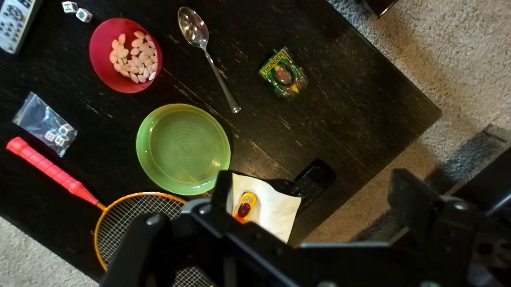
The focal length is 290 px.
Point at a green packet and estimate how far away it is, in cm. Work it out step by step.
Pixel: (281, 72)
Edges: (270, 58), (299, 92)
Span in the image = sqrt((299 - 270)^2 + (92 - 58)^2) = 45 px
Actual span: about 7.6 cm
Distance = focal length * actual span / span in the image = 290 * 7.6 / 45 = 49.0 cm
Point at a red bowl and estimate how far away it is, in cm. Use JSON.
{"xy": [116, 26], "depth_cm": 51.4}
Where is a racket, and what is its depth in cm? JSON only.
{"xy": [139, 203], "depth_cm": 62.7}
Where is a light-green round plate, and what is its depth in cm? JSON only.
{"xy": [183, 148], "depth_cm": 58.2}
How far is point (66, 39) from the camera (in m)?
0.54
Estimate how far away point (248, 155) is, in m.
0.58
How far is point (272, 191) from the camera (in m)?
0.59
